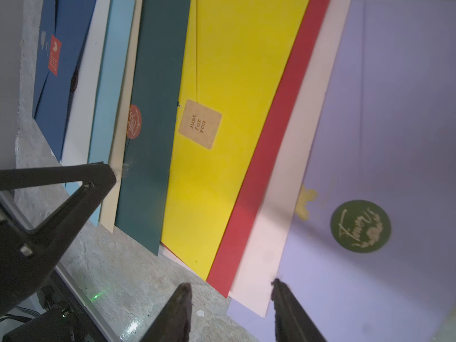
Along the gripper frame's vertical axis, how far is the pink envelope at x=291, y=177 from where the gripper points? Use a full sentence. The up/down offset of the pink envelope at x=291, y=177 from the tool axis, in the tool frame, is 3.1cm up.
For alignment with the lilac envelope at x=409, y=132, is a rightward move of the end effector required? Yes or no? Yes
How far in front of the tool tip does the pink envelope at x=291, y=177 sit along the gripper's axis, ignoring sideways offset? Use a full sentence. The pink envelope at x=291, y=177 lies ahead of the gripper tips, along the gripper axis, by 5.7cm.
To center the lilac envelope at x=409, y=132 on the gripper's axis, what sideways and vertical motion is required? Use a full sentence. To center the lilac envelope at x=409, y=132 on the tool axis, the gripper moves 9.5cm to the right and 6.4cm up.
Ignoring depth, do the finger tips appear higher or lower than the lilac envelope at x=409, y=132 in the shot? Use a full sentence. In the shot, the finger tips appear lower than the lilac envelope at x=409, y=132.
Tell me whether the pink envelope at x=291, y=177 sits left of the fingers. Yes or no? No
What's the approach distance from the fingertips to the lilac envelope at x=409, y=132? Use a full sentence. The approach depth from the fingertips to the lilac envelope at x=409, y=132 is about 4.0cm.
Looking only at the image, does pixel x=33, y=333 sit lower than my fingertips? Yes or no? Yes.
